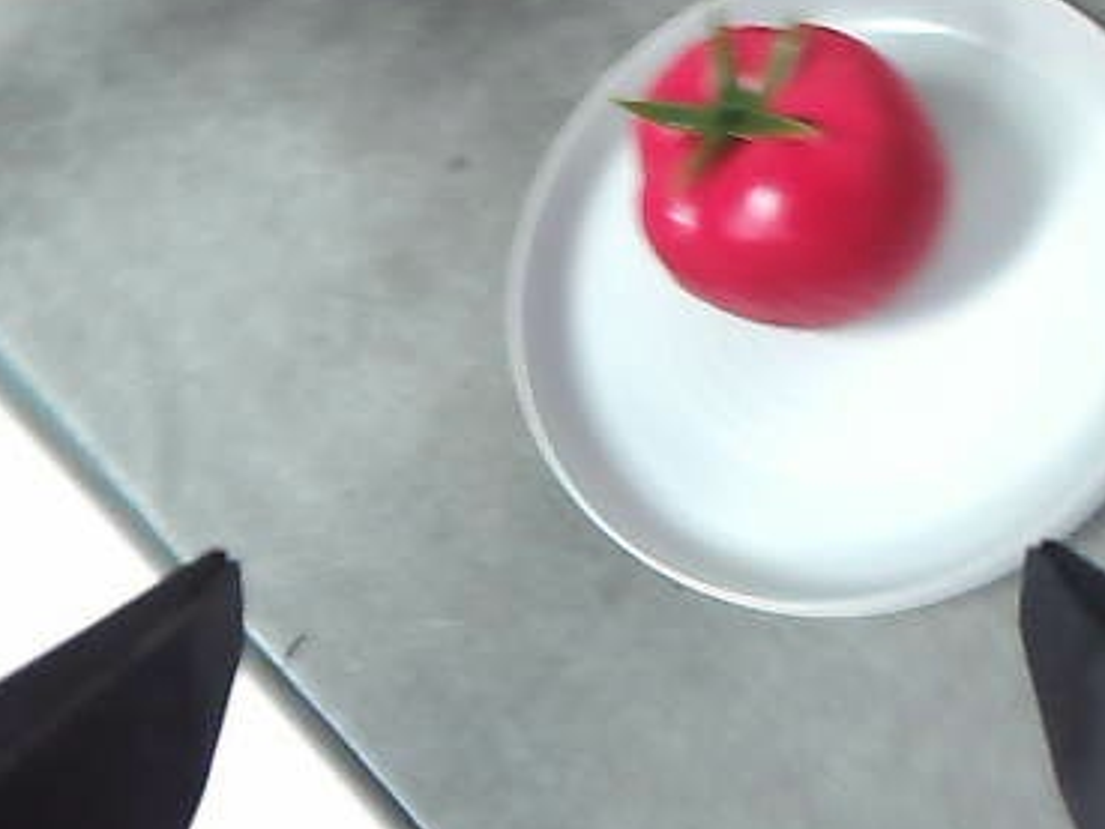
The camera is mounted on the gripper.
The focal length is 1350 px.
<question>Could you tell me whether the tomato would fit into a gap 10 centimeters wide? Yes or no?</question>
<answer>yes</answer>
<question>Looking at this photo, what's the depth of the plate? I need it in cm.</question>
<answer>34.6 centimeters</answer>
<question>Let me know the depth of the tomato. I need it in cm.</question>
<answer>31.6 centimeters</answer>
